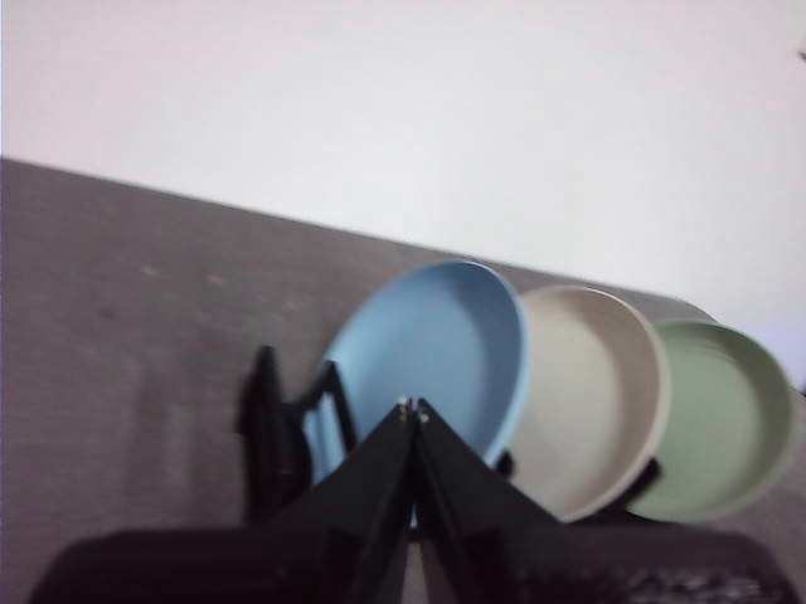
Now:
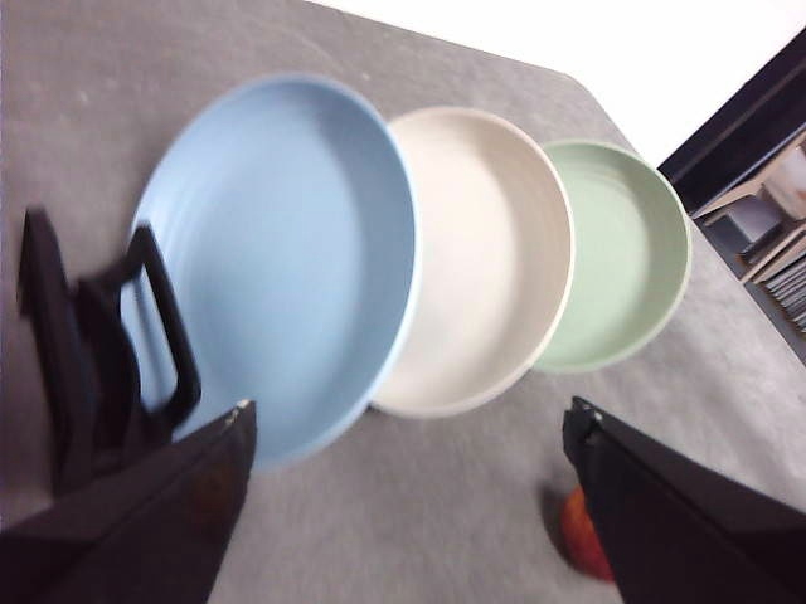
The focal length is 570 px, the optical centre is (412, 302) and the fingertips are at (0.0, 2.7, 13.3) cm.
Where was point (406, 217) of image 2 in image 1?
[516, 341]
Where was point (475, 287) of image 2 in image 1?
[583, 426]
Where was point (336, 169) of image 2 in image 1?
[470, 320]
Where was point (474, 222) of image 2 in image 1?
[583, 373]
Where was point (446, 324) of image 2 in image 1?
[558, 456]
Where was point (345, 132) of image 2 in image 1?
[478, 296]
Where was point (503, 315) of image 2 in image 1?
[607, 450]
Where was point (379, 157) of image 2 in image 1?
[502, 309]
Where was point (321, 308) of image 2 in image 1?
[453, 416]
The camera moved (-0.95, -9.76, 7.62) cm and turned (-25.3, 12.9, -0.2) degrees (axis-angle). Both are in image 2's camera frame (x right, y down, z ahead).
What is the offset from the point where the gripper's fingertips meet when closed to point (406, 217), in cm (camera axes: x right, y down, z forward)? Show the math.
Same point in image 1: (516, 341)
Lens distortion: small
Without the rotation = (516, 341) rotated by (25.3, -12.9, 0.2) degrees = (387, 79)
Disparity in y = 79 - 217 = -138 px
Pixels from centre = 79 - 302 = -223 px
Depth = (focal length * move down - pixels from centre * move ahead) / disparity = (570 * (-9.76) - (-223) * 7.62) / (-138) = (-5563.2 - (-1699.26)) / (-138) = -3863.94 / (-138) = 28.0 cm
Right of the camera = (x - centre x) * depth / focal length = (406 - 412) * 28.0 / 570 = -0.3 cm
Down from the camera = (y - centre y) * depth / focal length = (217 - 302) * 28.0 / 570 = -4.2 cm
From the fingertips = (right, down, depth) - fingertips = (-0.3, -4.2, 28.0) - (0.0, 2.7, 13.3) = (-0.3, -6.9, 14.7) cm
Between the fingers? no
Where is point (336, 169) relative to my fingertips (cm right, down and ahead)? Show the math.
Same point in image 1: (470, 320)
Lens distortion: small
Without the rotation = (470, 320) rotated by (25.3, -12.9, 0.2) degrees = (339, 53)
Disparity in y = 53 - 169 = -116 px
Pixels from centre = 53 - 302 = -249 px
Depth = (focal length * move down - pixels from centre * move ahead) / disparity = (570 * (-9.76) - (-249) * 7.62) / (-116) = (-5563.2 - (-1897.38)) / (-116) = -3665.82 / (-116) = 31.6 cm
Right of the camera = (x - centre x) * depth / focal length = (336 - 412) * 31.6 / 570 = -4.2 cm
Down from the camera = (y - centre y) * depth / focal length = (169 - 302) * 31.6 / 570 = -7.4 cm
From the fingertips = (right, down, depth) - fingertips = (-4.2, -7.4, 31.6) - (0.0, 2.7, 13.3) = (-4.2, -10.1, 18.3) cm
Between the fingers? no
